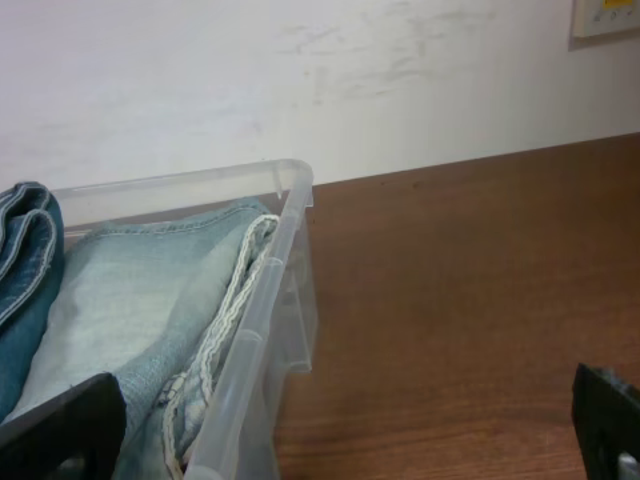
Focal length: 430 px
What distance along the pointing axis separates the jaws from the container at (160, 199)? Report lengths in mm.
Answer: ~259 mm.
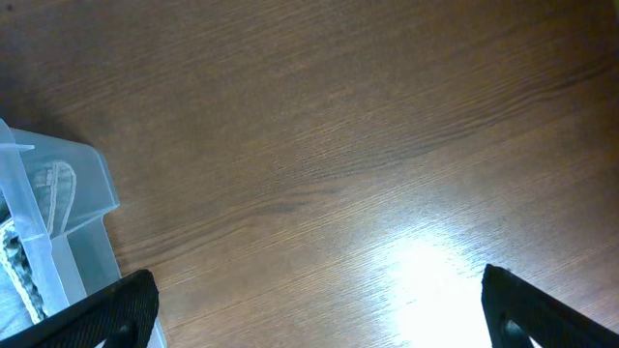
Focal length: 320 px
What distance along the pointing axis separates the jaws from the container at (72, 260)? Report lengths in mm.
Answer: ~93 mm.
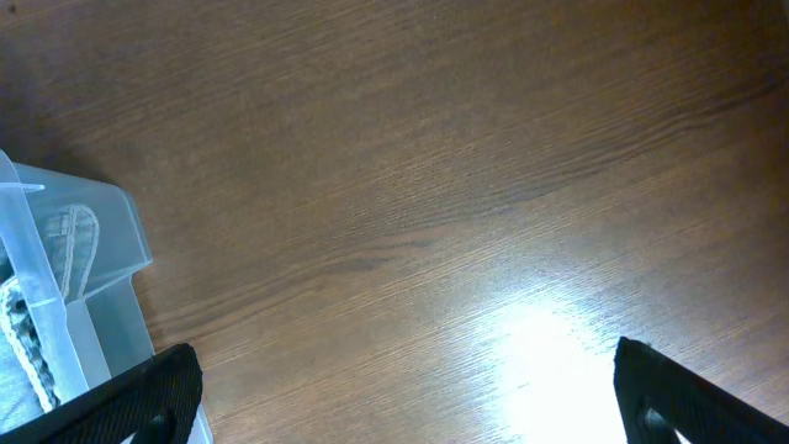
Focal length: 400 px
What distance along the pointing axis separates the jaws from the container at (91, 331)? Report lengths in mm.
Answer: ~94 mm.
